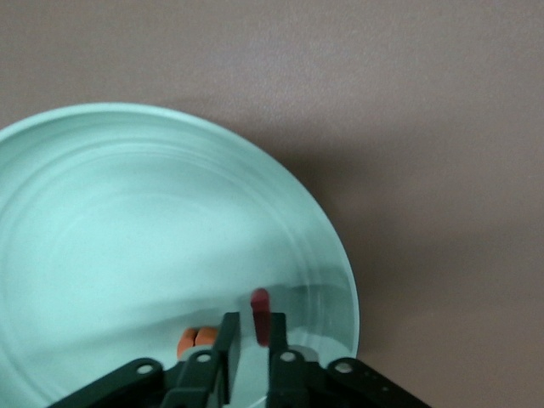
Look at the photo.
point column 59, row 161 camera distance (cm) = 13.9
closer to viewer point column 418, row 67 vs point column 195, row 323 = point column 418, row 67
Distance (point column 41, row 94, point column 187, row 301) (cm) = 11.6
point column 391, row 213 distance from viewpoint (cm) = 15.8
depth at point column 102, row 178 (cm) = 14.5
